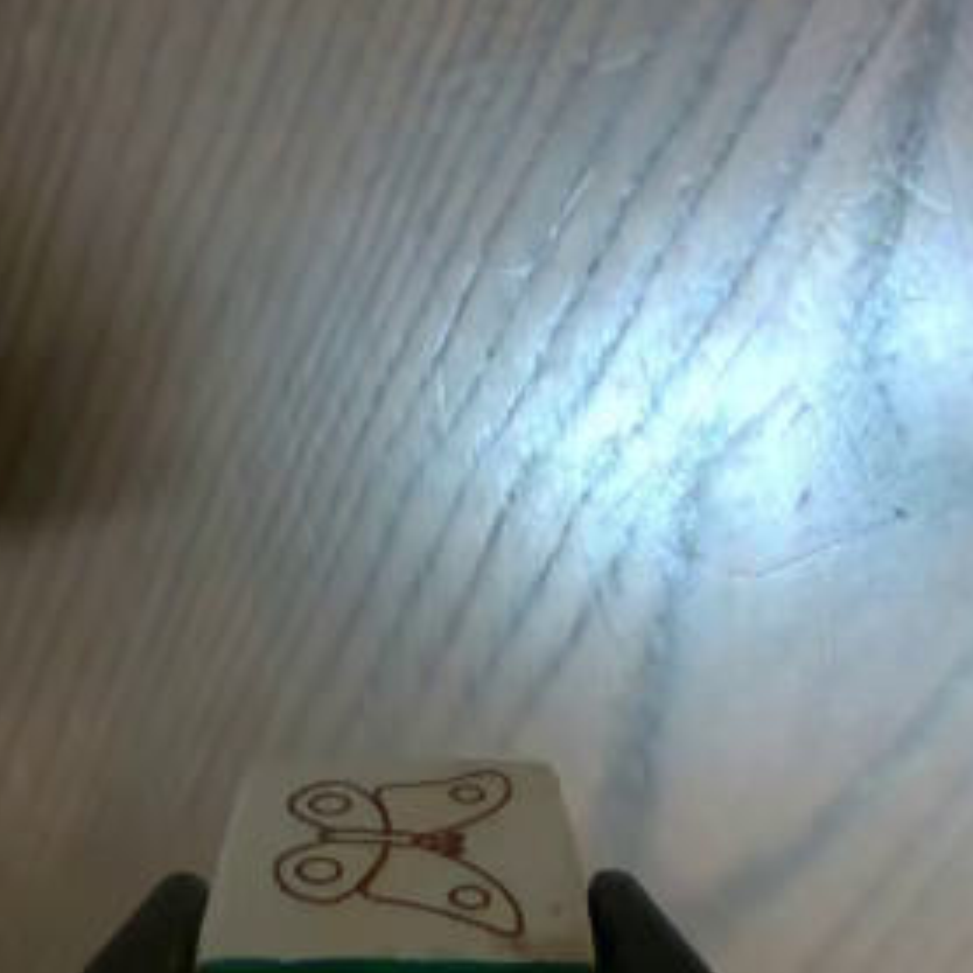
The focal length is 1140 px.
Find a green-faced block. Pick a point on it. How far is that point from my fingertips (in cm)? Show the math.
Where the fingertips would meet: pixel (362, 942), depth ≈ 9.5 cm
Green-faced block: pixel (400, 964), depth ≈ 7.5 cm
Ahead = object depth − fingertip depth = 7.5 − 9.5 = -2.0 cm
Right of the fingertips ≈ 0.3 cm
Down from the fingertips ≈ -0.6 cm
Straight-line distance = √(ahead² + right² + down²) = √((-2.0)² + 0.3² + (-0.6)²) = 2.1 cm
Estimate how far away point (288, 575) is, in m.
0.178
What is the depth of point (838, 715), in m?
0.207
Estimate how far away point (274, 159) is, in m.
0.155
